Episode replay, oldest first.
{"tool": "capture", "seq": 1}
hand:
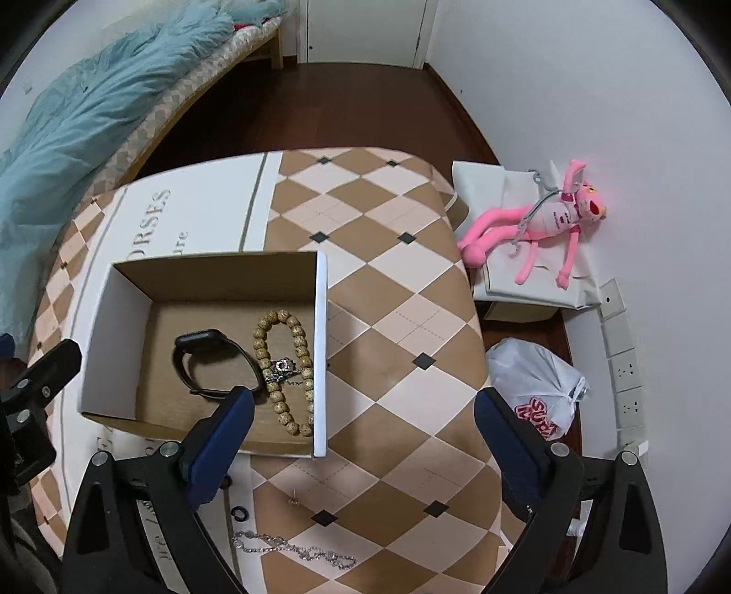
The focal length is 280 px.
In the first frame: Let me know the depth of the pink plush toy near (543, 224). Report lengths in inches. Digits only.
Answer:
22.2
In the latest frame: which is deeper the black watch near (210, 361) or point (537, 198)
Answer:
point (537, 198)
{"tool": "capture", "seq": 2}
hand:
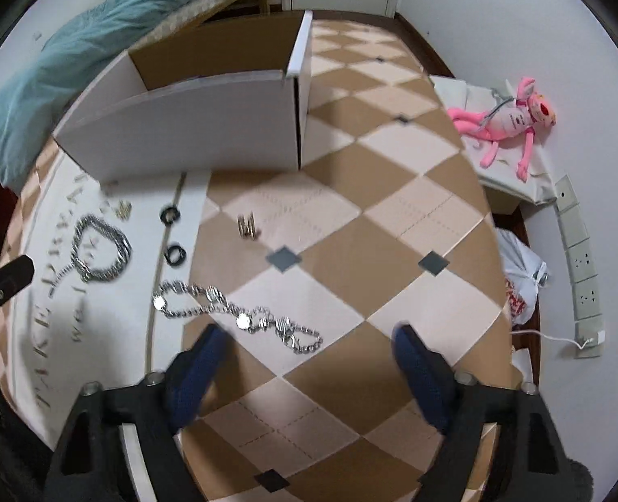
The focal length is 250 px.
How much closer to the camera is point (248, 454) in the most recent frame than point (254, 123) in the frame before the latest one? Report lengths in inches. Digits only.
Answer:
37.3
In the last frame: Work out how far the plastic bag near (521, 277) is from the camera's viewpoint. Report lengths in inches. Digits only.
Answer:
15.5
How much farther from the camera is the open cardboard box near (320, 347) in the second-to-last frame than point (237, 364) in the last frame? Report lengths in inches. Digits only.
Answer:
1.3
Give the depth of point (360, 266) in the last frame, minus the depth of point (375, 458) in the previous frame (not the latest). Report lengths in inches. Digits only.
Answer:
-2.2
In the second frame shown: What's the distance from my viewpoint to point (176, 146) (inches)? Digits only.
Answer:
5.0
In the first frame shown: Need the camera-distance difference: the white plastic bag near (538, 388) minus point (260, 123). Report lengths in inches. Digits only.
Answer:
-21.0
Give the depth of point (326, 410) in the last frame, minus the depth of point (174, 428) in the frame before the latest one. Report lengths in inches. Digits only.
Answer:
-2.9
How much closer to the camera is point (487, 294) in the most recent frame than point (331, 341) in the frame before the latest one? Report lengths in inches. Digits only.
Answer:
4.1
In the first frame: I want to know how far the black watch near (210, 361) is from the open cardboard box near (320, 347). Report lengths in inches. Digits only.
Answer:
4.6
